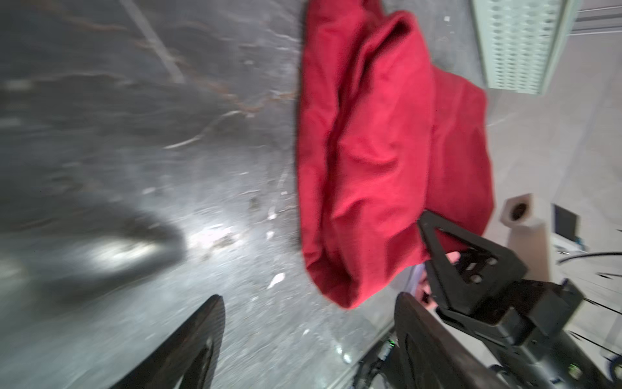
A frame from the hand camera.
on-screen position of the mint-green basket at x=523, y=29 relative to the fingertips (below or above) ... Above
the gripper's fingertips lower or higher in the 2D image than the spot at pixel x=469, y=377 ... Higher
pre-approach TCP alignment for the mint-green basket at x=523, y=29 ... Right 25.5 cm, up 12.7 cm
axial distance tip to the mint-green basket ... 24.2 cm
